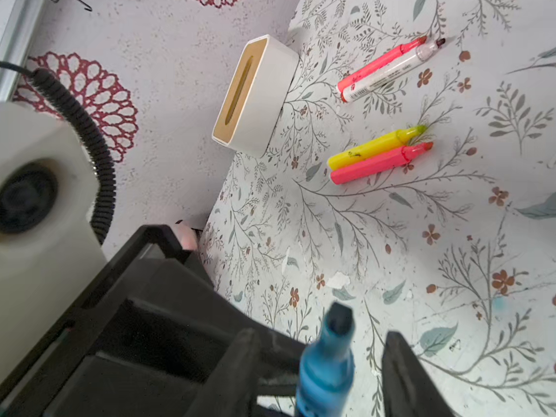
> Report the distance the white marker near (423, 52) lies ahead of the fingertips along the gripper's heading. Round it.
25 cm.
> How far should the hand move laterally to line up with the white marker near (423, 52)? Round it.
I'd say 10 cm to the right.
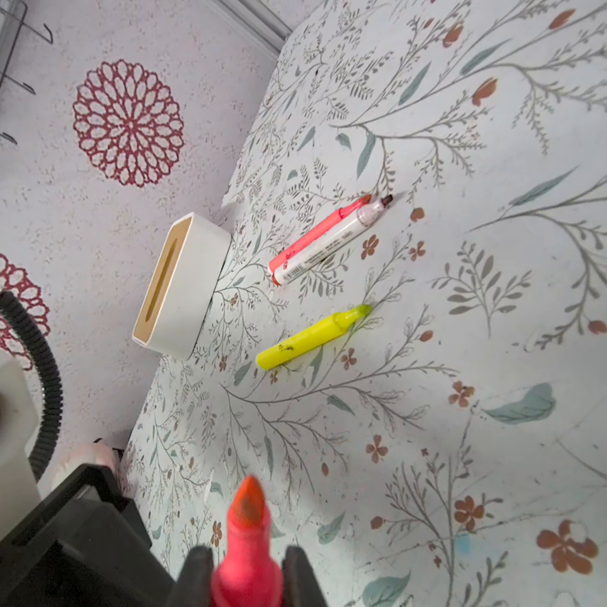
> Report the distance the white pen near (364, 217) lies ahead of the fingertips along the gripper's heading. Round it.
23 cm.
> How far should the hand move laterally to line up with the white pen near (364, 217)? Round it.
I'd say 9 cm to the right.
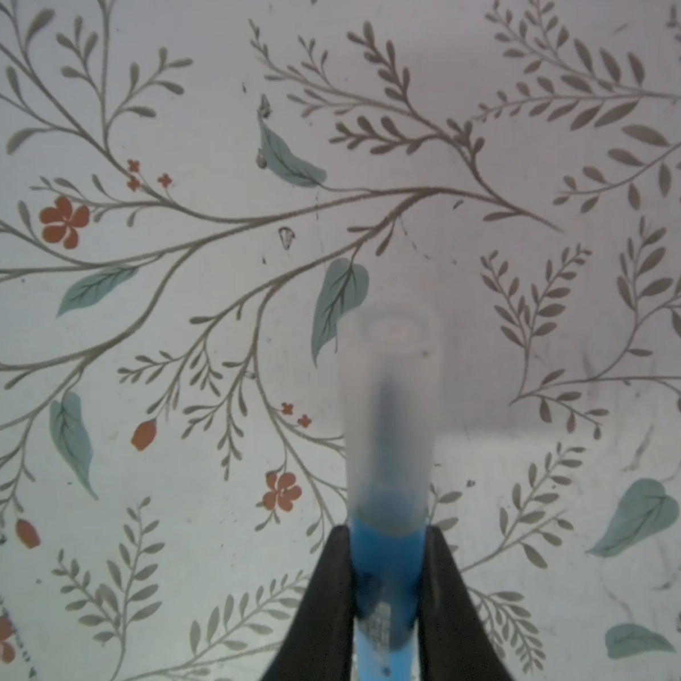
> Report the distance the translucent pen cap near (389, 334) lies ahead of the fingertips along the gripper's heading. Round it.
5 cm.
